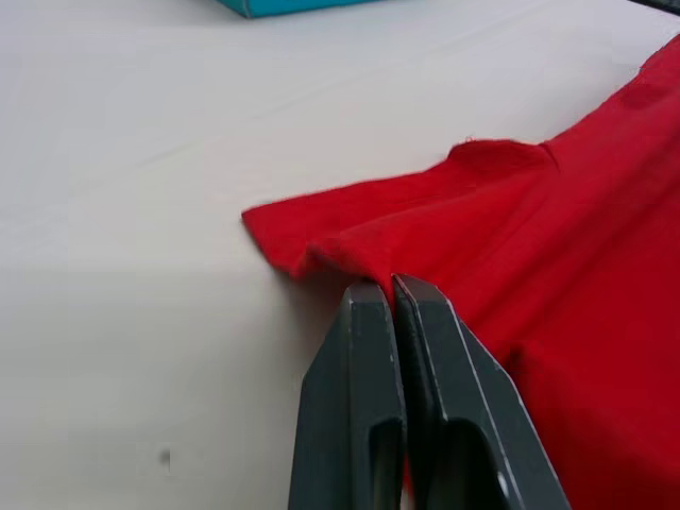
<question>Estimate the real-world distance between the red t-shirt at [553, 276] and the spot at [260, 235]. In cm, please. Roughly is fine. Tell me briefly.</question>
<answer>approx 10 cm</answer>
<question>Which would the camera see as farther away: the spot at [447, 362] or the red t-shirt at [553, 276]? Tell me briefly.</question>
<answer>The red t-shirt at [553, 276].</answer>
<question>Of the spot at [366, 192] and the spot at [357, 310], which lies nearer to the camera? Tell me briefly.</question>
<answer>The spot at [357, 310], I think.</answer>
